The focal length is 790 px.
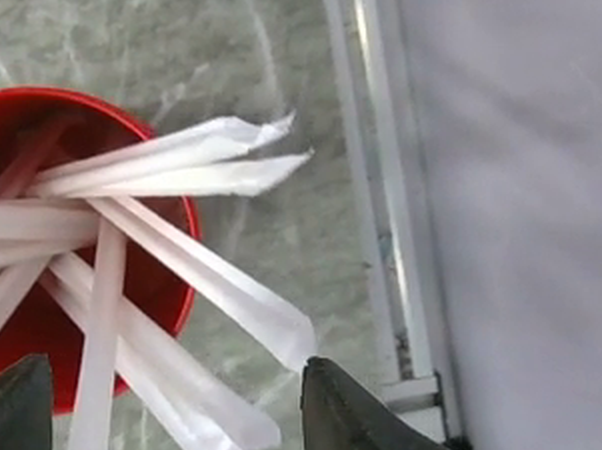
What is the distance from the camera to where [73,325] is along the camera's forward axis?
1.019 ft

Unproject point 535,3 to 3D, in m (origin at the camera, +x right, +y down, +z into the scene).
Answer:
(0.082, -0.078, 0.295)

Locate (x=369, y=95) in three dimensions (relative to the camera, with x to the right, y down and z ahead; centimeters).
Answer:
(3.4, -6.6, 41.3)

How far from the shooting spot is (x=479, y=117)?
367mm

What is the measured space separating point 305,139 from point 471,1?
0.101 metres

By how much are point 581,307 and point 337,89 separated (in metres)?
0.162

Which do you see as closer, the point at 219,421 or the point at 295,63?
the point at 219,421

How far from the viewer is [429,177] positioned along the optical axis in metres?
0.444

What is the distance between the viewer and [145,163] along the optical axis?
0.754 ft

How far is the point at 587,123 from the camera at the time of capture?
10.88 inches

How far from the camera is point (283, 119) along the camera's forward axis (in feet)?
1.302

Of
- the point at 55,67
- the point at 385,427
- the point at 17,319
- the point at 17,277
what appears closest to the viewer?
the point at 385,427

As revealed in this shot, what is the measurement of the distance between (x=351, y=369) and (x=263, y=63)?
6.48 inches

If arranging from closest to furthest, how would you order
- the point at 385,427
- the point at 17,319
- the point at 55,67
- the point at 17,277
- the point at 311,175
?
the point at 385,427 < the point at 17,277 < the point at 17,319 < the point at 55,67 < the point at 311,175

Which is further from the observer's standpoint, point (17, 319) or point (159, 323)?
point (17, 319)

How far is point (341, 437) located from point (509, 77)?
0.254 m

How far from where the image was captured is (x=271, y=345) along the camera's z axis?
20.4 cm

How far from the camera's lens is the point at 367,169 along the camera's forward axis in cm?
41.3

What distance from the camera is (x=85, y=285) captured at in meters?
0.284

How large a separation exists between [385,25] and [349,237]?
110mm

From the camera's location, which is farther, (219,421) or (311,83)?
(311,83)

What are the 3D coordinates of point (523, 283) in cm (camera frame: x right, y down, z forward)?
(9.5, 2.6, 35.4)

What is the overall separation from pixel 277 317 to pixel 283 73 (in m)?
0.214
